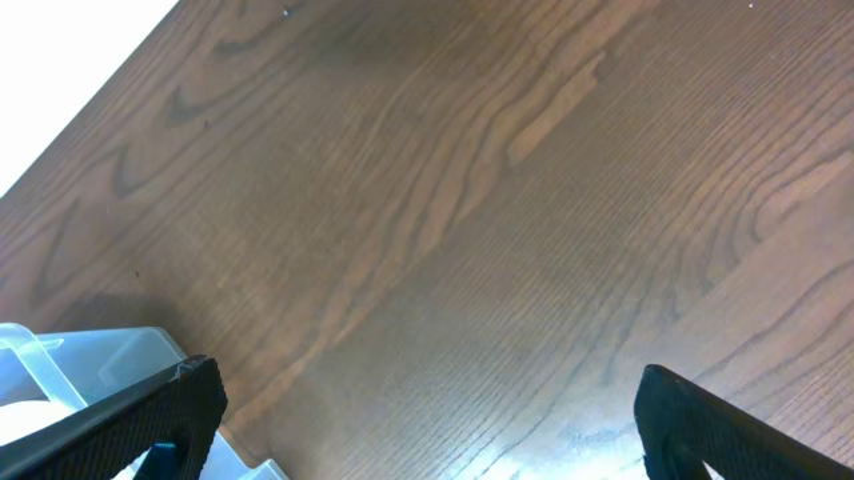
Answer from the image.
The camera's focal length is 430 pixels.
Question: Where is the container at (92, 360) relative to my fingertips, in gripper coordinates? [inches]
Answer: left 10.0 in, down 6.0 in, forward 7.4 in

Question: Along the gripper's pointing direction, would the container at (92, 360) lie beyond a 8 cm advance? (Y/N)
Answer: Y

